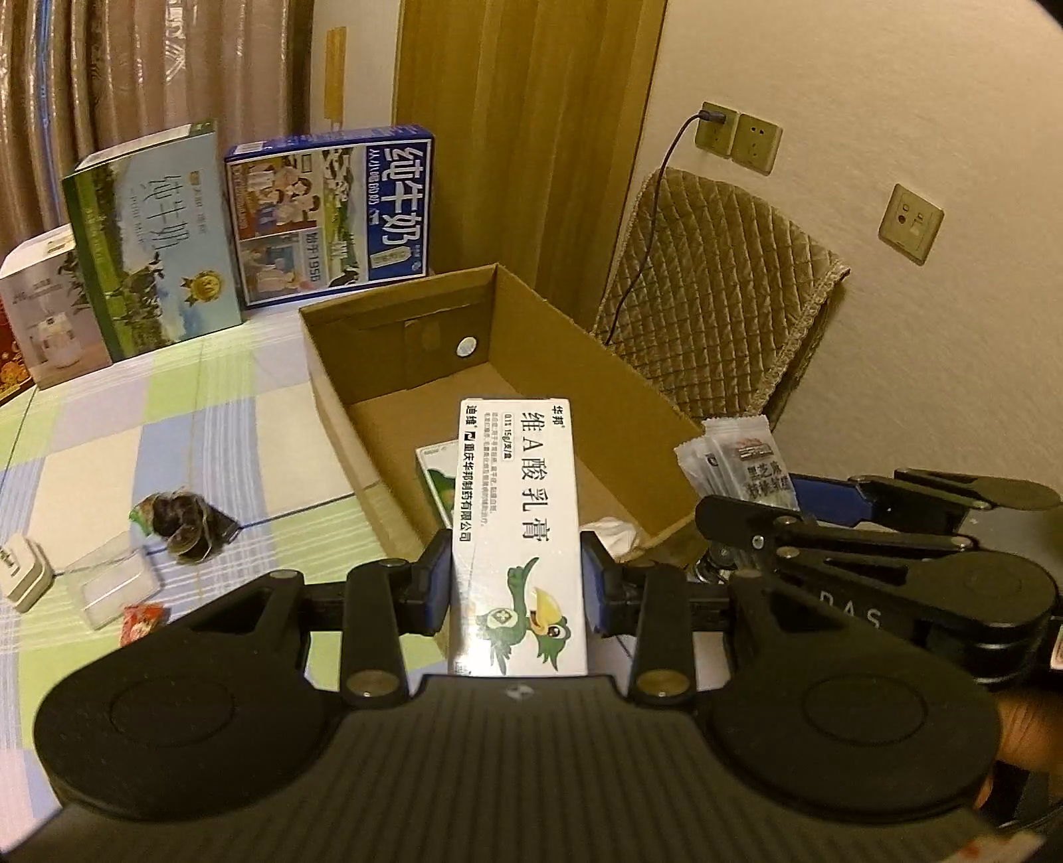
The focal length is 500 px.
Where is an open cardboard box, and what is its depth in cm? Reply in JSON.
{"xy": [652, 392], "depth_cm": 37.8}
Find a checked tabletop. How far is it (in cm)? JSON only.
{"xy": [198, 425], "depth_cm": 46.4}
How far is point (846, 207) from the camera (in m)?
0.579
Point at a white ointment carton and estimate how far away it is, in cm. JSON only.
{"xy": [519, 531], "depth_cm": 14.5}
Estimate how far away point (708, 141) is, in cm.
74.8
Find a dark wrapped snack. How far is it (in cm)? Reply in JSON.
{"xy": [182, 524], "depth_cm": 33.9}
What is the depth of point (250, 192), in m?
0.523
